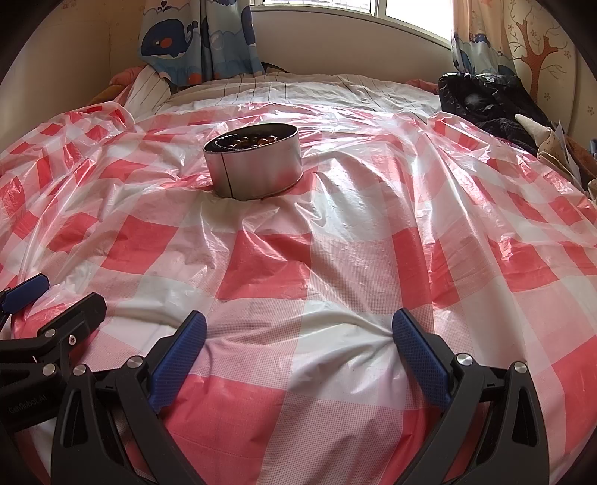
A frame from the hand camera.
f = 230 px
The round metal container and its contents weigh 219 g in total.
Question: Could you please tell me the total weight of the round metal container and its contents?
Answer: The container and its contents weigh 219 g in total.

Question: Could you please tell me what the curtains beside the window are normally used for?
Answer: Curtains are normally used to block light and give privacy at a window.

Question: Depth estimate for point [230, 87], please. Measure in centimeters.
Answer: 63.0 cm

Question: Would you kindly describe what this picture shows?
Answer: A round silver-coloured metal container with small dark brown items inside sits on a shiny red and white checked plastic sheet, with open gripper jaws in front and patterned curtains by a window behind.

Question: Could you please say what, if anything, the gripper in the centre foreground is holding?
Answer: The gripper is not holding anything, as its jaws are open and empty.

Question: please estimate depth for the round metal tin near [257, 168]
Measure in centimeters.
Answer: 18.7 cm

